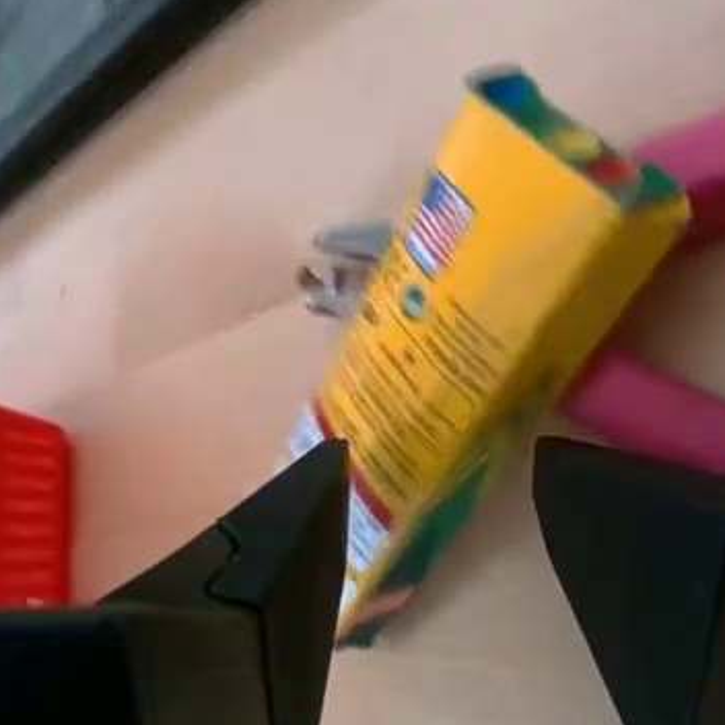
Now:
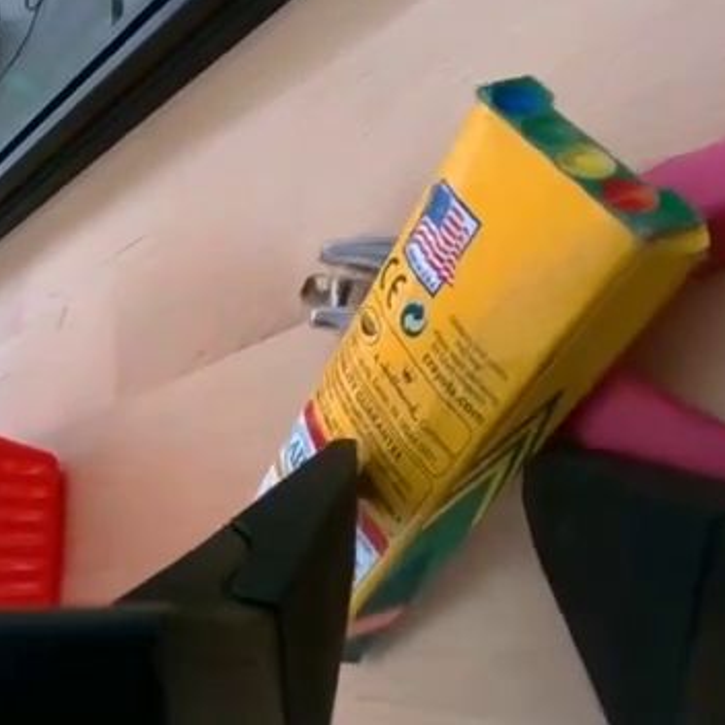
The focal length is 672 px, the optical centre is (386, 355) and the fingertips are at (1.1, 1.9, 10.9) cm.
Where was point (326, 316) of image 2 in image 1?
[323, 303]
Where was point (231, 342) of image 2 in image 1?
[228, 316]
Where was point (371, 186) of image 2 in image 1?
[364, 166]
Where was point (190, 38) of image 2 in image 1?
[184, 16]
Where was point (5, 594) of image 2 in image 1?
[16, 562]
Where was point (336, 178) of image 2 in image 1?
[329, 158]
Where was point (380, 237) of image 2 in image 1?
[375, 224]
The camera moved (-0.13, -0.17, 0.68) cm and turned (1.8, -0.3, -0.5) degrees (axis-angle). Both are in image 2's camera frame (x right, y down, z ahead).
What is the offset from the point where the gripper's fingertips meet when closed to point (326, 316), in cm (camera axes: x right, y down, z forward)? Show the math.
Match in image 1: (323, 303)
Lens distortion: small
Corrected for the turn = (323, 303) rotated by (-1.8, 0.3, 0.5) degrees = (327, 324)
Disparity in y = 324 - 316 = 8 px, too small to triangulate
Depth by eye ~ 14.4 cm
Right of the camera = (x - centre x) * depth / focal length = (326 - 386) * 14.4 / 672 = -1.3 cm
Down from the camera = (y - centre y) * depth / focal length = (316 - 355) * 14.4 / 672 = -0.8 cm
From the fingertips = (right, down, depth) - fingertips = (-1.3, -0.8, 14.4) - (1.1, 1.9, 10.9) = (-2.4, -2.7, 3.5) cm
Would the fingertips close on that exact spot? no
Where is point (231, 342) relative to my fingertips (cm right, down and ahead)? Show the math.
Match in image 1: (228, 316)
Lens distortion: small
Corrected for the turn = (228, 316) rotated by (-1.8, 0.3, 0.5) degrees = (232, 336)
Disparity in y = 336 - 342 = -6 px, too small to triangulate
Depth by eye ~ 17.7 cm
Right of the camera = (x - centre x) * depth / focal length = (231 - 386) * 17.7 / 672 = -4.1 cm
Down from the camera = (y - centre y) * depth / focal length = (342 - 355) * 17.7 / 672 = -0.3 cm
From the fingertips = (right, down, depth) - fingertips = (-4.1, -0.3, 17.7) - (1.1, 1.9, 10.9) = (-5.2, -2.2, 6.8) cm
Would the fingertips close on that exact spot? no
